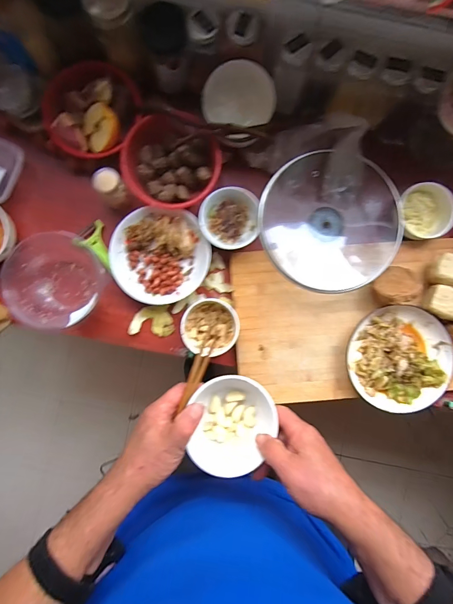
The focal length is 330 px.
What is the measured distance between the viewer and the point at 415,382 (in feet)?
2.10

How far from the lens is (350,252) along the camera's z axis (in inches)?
24.88

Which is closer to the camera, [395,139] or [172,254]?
[172,254]

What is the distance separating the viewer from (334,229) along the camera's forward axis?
63.8cm

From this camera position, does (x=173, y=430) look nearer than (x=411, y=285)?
Yes

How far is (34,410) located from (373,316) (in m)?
1.69

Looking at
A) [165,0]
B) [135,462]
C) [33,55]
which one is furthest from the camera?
[33,55]

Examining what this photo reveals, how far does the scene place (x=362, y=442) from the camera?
1404mm

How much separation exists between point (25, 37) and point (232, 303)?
60.8 cm

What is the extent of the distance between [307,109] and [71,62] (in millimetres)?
460

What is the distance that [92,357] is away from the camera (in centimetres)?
174.4

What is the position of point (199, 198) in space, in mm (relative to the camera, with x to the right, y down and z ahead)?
(-50, -194, 623)

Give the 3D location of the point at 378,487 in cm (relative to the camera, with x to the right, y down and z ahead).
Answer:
(64.8, 78.7, 141.1)

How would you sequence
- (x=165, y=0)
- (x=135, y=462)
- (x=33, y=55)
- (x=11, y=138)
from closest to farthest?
(x=135, y=462)
(x=165, y=0)
(x=33, y=55)
(x=11, y=138)

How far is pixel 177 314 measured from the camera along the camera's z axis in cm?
66.7

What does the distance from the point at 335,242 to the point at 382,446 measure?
1.15 metres

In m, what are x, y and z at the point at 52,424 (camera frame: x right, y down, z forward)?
(-0.901, 0.634, 1.719)

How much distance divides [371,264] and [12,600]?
65.5 centimetres

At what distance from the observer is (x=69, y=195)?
2.281 ft

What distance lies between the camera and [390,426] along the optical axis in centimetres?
140.7

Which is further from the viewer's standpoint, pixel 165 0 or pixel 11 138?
pixel 11 138

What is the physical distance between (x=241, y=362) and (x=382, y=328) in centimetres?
27.6

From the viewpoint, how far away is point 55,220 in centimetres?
69.2
